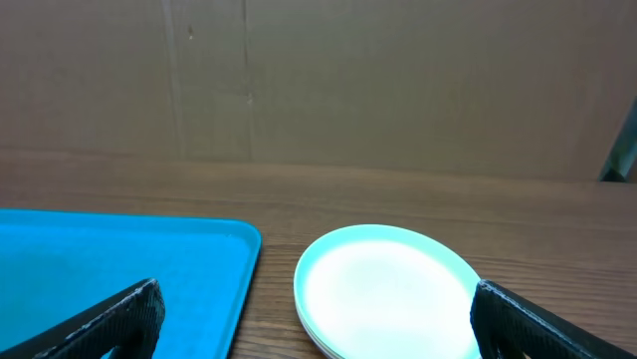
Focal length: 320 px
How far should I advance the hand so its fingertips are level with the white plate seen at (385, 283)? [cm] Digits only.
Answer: 18.6
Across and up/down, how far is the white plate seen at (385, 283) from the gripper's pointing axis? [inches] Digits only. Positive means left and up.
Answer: [-2.8, -6.5]
